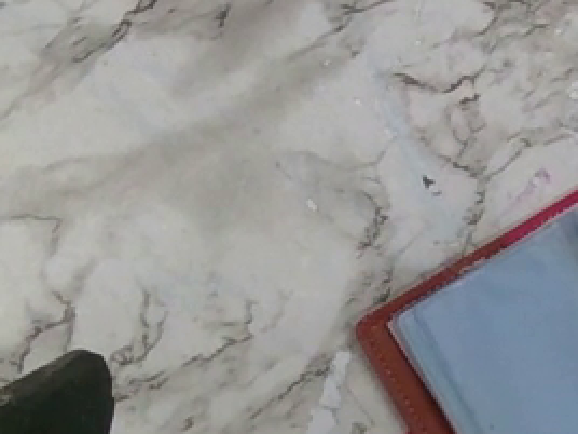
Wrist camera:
Query: Looking at this photo, what's the depth of the spot at pixel [551, 100] in cm? Number only.
Result: 31
Query: For this image, determine the depth of the spot at pixel [324, 201]. Use cm. Number only.
Result: 31
Query: What's the distance from my viewpoint to the spot at pixel [134, 65] in cm? Number only.
Result: 31
Query: I need the actual distance from the spot at pixel [367, 303] to the spot at pixel [225, 61], not the on-screen one. Use cm. Number only.
Result: 9
Query: What distance is the spot at pixel [52, 26] from the camera at in cm? Number only.
Result: 31
Query: How distant is the spot at pixel [324, 201] from the spot at pixel [551, 100] in cm? Number only.
Result: 8
Query: How far away from the viewer does the spot at pixel [367, 303] sit in cm? Number only.
Result: 31
